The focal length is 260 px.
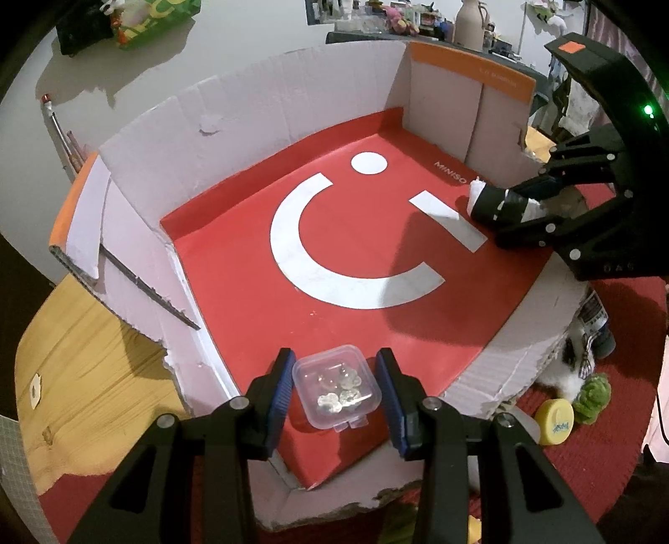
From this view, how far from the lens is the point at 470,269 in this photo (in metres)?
0.154

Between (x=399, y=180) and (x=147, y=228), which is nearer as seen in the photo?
(x=147, y=228)

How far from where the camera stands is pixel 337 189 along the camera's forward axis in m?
0.199

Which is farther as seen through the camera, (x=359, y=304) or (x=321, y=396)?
(x=359, y=304)

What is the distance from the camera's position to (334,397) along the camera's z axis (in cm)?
10.9

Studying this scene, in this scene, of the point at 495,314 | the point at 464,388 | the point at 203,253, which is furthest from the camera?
the point at 203,253

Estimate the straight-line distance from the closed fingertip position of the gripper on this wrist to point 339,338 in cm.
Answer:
1.4

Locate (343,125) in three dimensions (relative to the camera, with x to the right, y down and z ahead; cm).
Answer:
(0.8, -15.4, 20.5)

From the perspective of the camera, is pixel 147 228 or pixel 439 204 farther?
pixel 439 204

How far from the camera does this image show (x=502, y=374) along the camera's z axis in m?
0.096

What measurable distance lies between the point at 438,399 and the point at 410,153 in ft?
0.738

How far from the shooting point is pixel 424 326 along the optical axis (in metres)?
0.139

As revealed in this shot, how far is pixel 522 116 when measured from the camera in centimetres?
12.7

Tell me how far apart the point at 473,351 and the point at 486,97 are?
8.08 inches

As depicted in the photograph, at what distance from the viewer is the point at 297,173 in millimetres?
210

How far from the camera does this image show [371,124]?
219 mm

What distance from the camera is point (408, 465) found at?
8.1 cm

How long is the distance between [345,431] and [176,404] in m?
0.110

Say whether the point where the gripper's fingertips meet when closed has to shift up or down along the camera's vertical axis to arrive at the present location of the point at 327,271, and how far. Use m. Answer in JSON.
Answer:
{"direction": "up", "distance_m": 0.047}

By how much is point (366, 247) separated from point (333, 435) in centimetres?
11.8

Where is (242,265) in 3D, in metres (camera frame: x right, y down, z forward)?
(-0.064, -0.017, 0.170)

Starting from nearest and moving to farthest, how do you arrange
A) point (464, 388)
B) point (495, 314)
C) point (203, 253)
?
point (464, 388), point (495, 314), point (203, 253)

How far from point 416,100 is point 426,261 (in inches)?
7.35

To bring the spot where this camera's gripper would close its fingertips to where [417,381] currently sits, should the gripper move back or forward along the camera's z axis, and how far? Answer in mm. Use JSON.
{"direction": "back", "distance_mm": 38}

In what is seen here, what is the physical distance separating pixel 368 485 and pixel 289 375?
0.060 m

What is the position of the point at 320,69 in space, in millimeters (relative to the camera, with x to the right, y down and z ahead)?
(-12, -179, 150)

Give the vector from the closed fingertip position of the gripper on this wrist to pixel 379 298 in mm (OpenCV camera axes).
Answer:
(27, -30, 20)
